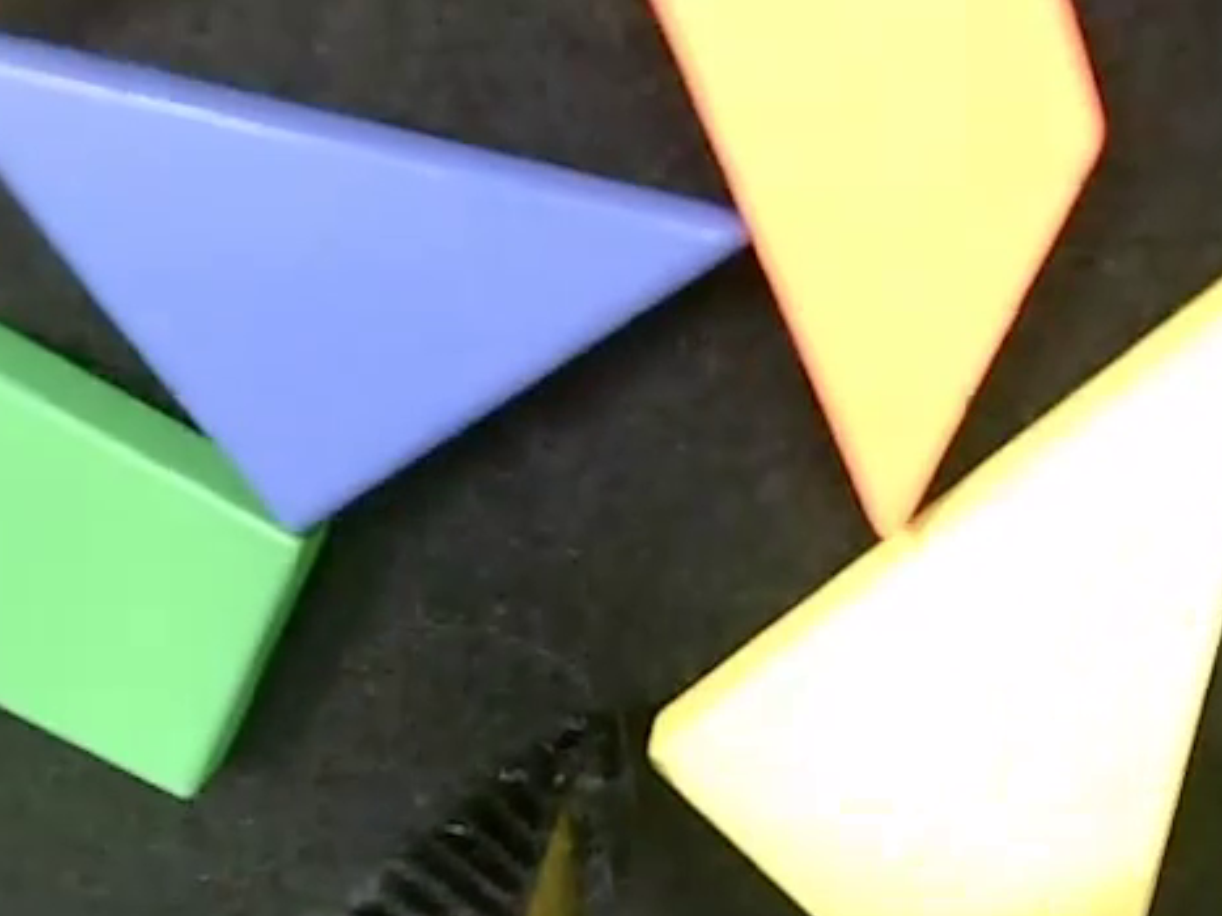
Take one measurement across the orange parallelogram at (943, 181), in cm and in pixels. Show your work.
True span ≈ 2.8 cm
Endpoints: (760, 259), (1103, 115)
Span in pixels = √((1103 − 760)² + (259 − 115)²) = 372 px
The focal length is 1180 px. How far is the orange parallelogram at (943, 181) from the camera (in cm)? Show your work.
Distance from the camera = focal length × true span / span in pixels = 1180 × 2.8 / 372 = 8.9 cm
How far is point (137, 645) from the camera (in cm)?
11.7
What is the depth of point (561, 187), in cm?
9.6
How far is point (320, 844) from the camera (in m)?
0.139
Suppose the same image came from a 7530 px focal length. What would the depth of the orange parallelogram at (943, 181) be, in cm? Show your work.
Distance from the camera = focal length × true span / span in pixels = 7530 × 2.8 / 372 = 56.7 cm
